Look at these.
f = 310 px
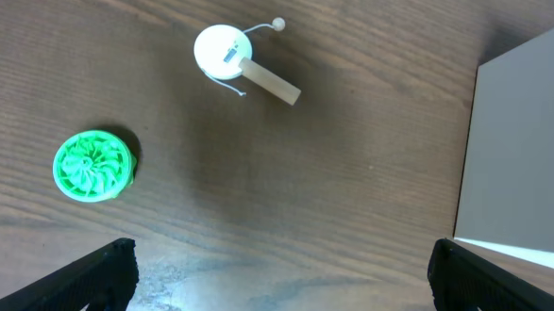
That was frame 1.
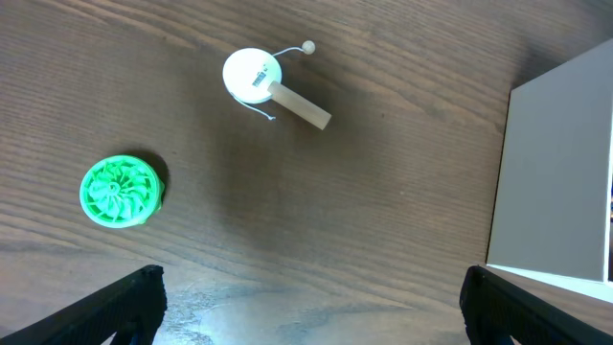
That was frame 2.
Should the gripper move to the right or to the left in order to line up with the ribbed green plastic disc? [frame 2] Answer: left
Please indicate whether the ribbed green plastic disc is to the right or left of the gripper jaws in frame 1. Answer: left
